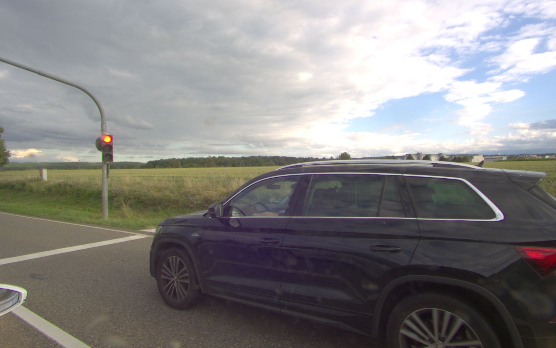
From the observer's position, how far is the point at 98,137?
11939mm

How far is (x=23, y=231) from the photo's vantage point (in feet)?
28.4

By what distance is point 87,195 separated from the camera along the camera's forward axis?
1949cm

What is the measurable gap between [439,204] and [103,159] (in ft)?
42.8

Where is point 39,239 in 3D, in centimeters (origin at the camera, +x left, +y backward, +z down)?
(620, -739, 151)

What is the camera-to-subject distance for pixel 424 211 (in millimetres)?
2077

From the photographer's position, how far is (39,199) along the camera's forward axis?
22373mm

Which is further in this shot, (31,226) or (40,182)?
(40,182)

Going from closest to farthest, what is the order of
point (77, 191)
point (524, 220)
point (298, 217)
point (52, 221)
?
1. point (524, 220)
2. point (298, 217)
3. point (52, 221)
4. point (77, 191)

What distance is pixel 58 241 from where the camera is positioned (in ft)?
23.6

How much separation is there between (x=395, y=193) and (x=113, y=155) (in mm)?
12669

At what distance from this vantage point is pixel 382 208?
2.38 m

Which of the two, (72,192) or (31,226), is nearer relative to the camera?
(31,226)

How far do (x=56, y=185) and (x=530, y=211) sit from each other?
93.1ft

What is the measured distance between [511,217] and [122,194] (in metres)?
18.9

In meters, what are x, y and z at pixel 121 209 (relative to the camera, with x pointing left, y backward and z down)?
(8.74, -15.87, 1.62)

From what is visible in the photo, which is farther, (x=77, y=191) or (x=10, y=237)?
(x=77, y=191)

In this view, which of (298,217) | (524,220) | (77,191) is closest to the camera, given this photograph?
(524,220)

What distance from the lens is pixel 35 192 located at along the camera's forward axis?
24.9m

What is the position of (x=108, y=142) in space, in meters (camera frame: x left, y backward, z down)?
(7.16, -11.97, -1.50)

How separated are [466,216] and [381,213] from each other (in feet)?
2.05

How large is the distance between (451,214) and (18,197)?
110ft

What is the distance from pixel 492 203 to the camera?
1949 mm
